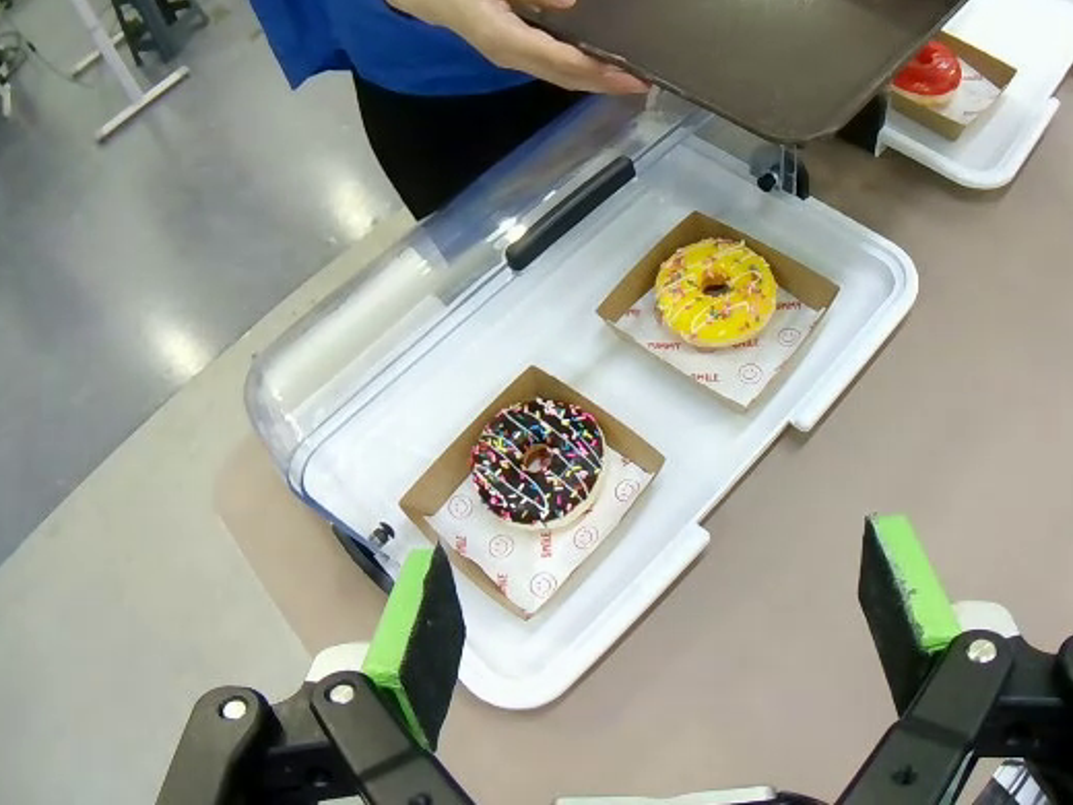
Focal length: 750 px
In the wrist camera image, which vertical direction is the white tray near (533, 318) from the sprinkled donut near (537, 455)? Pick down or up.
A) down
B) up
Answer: B)
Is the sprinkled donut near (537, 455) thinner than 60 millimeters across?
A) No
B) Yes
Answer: A)
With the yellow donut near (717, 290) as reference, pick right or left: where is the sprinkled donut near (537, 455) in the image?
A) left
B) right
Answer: A)
